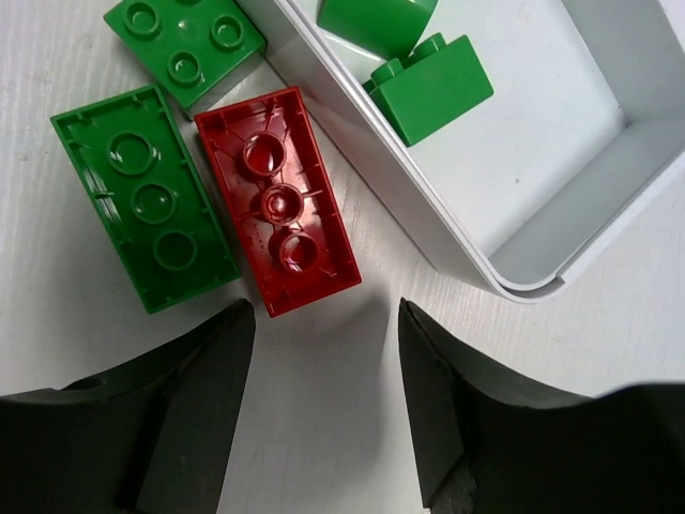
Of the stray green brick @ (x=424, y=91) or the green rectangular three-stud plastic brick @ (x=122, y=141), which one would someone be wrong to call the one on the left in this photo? The stray green brick.
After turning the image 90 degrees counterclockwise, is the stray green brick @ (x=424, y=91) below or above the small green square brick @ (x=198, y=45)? Above.
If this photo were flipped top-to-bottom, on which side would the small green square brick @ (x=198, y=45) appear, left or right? Left.
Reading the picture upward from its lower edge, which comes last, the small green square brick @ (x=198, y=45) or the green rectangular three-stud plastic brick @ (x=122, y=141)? The small green square brick.
